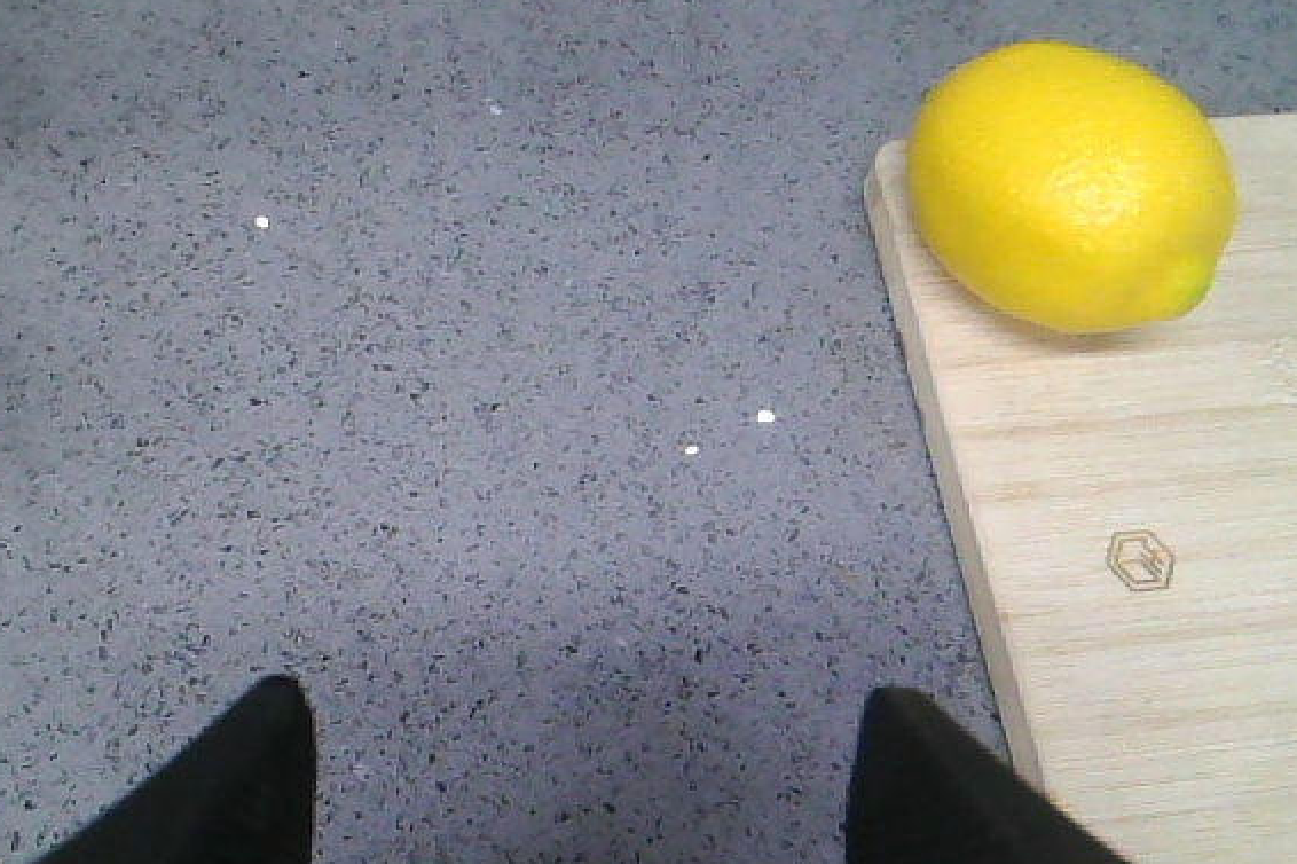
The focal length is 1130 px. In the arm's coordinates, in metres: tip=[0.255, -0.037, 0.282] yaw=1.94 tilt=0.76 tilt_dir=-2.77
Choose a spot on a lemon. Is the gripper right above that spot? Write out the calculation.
Lemon: pixel (1066, 175)
Going straight down, the gripper lands at: (566, 857)
Offset right in the image ≈ 0.115 m
Offset up in the image ≈ 0.152 m
Image right, in the arm's axes = (cos(yaw), sin(yaw)) = (cos(1.94), sin(1.94)) = (-0.361, 0.933)
Image up, in the arm's axes = (-sin(yaw), cos(yaw)) = (-0.933, -0.361)
Move = offset right × image right + offset up × image up = 0.115 × (-0.361, 0.933) + 0.152 × (-0.933, -0.361) = (-0.183, 0.052) m
Target = tip + move = (0.255, -0.037) + (-0.183, 0.052) = (0.072, 0.015) m
Distance to move = √((-0.183)² + 0.052²) = 0.190 m
Lined up (within 0.02 m)? 0.190 ≥ 0.02, so no
